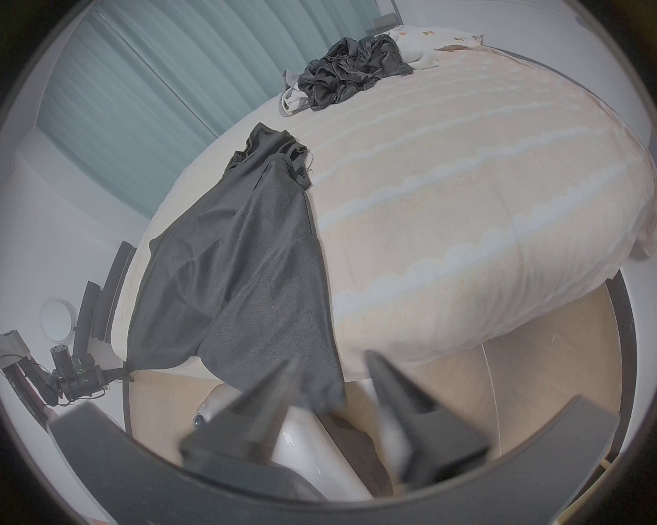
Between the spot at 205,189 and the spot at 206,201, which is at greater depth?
The more distant is the spot at 205,189.

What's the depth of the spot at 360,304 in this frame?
The spot at 360,304 sits about 118 millimetres away.

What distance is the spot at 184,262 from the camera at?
Depth: 257 millimetres.

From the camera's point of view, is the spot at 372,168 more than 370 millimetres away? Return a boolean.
False

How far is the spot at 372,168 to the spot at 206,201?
About 358 millimetres.

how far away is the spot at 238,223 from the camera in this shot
It's 211 millimetres away.

